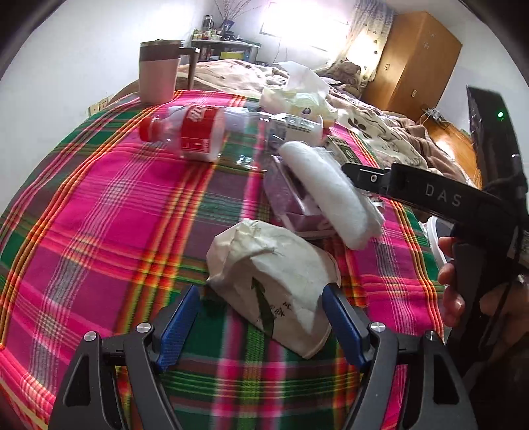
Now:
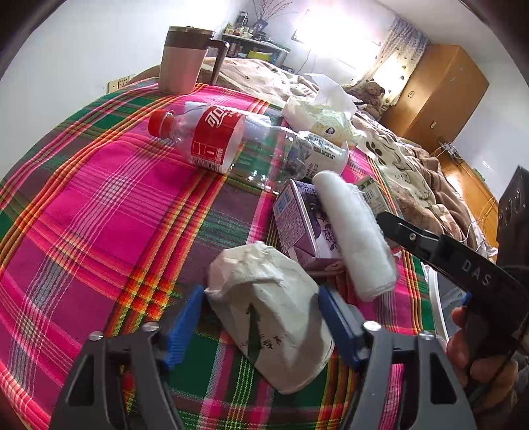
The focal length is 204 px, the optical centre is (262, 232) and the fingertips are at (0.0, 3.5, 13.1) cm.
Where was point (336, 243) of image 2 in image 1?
[315, 201]
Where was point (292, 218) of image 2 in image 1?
[279, 188]
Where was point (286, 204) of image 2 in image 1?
[272, 178]
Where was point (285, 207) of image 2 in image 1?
[272, 180]
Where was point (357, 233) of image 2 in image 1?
[331, 189]
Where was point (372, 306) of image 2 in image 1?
[371, 260]
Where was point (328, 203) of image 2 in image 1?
[297, 167]
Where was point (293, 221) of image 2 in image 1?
[281, 190]
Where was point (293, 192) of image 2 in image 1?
[276, 166]
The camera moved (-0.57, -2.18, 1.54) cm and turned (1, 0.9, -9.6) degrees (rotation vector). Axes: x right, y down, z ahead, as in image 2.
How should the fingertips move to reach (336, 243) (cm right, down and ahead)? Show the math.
In image 1: (315, 201)
Lens distortion: too large to triangulate
Depth by eye: about 13.2 cm
Right of the camera: about 5.0 cm
Down from the camera: about 0.8 cm
Offset = (right, down, depth) - fingertips = (5.0, 0.8, 13.2) - (0.0, 3.5, 13.1) = (5.0, -2.7, 0.1) cm
If I closed now, would that point be between the fingertips? no
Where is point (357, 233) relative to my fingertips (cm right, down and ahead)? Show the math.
In image 1: (331, 189)
Lens distortion: too large to triangulate
Depth by eye: about 11.7 cm
Right of the camera: about 5.9 cm
Down from the camera: about 0.1 cm
Offset = (right, down, depth) - fingertips = (5.9, 0.1, 11.7) - (0.0, 3.5, 13.1) = (5.9, -3.4, -1.4) cm
If I closed now, would that point be between the fingertips? no
